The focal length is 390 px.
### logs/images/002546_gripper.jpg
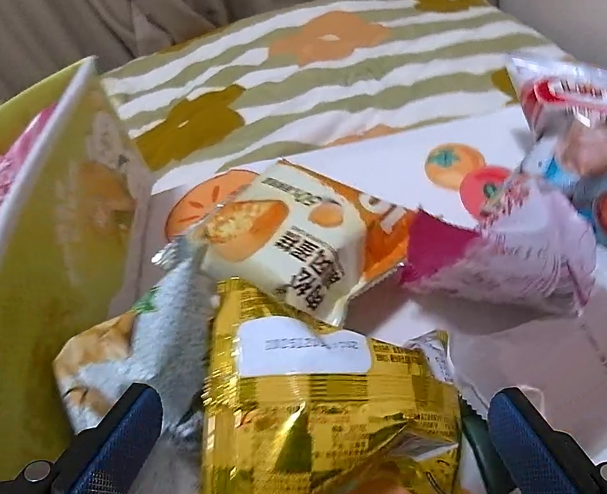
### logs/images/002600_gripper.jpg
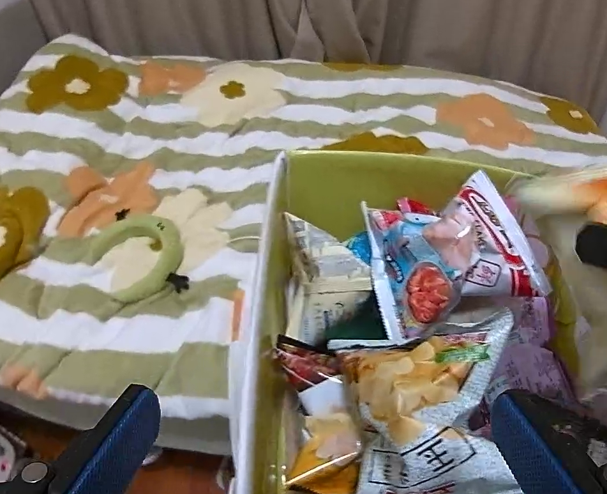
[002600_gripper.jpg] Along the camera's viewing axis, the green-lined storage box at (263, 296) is 23.5 cm out.
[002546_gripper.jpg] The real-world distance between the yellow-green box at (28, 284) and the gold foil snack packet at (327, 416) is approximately 12.3 cm.
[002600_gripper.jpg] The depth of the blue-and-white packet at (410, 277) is 26.1 cm.
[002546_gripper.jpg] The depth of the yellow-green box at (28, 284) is 12.7 cm.
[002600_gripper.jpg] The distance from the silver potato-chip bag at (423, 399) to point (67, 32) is 156.3 cm.
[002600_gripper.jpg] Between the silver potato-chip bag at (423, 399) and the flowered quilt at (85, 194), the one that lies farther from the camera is the flowered quilt.
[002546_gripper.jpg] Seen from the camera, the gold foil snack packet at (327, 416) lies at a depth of 10.7 cm.
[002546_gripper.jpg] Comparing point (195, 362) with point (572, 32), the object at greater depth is point (572, 32).
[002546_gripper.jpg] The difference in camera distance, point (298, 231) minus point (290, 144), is -39.4 cm.
